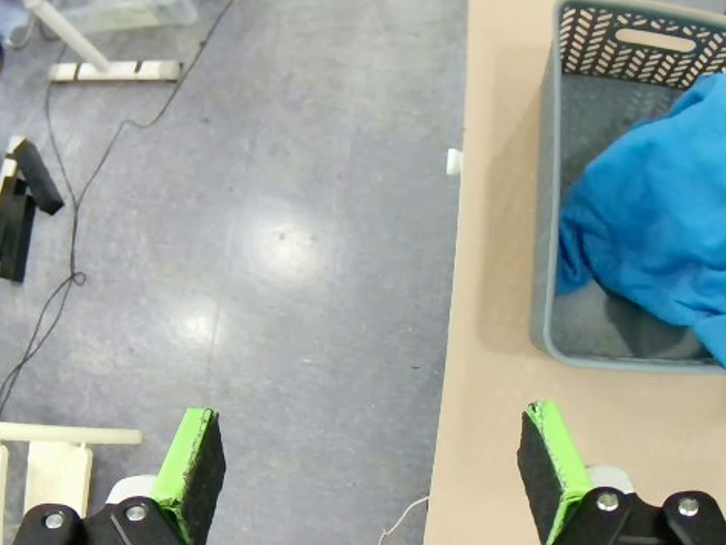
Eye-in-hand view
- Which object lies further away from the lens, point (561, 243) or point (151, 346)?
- That would be point (151, 346).
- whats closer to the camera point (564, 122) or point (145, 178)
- Point (564, 122) is nearer the lens.
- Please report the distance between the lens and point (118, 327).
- The depth is 1.47 m.
